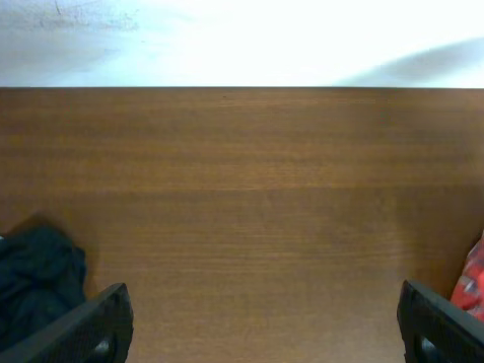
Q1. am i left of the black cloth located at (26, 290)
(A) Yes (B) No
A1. B

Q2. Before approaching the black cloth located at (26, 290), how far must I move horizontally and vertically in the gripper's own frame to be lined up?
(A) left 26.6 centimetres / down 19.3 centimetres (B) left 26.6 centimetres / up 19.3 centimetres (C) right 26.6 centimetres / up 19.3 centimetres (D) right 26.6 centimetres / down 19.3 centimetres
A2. A

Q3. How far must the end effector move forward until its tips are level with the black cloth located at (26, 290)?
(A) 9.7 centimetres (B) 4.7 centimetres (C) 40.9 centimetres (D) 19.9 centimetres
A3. D

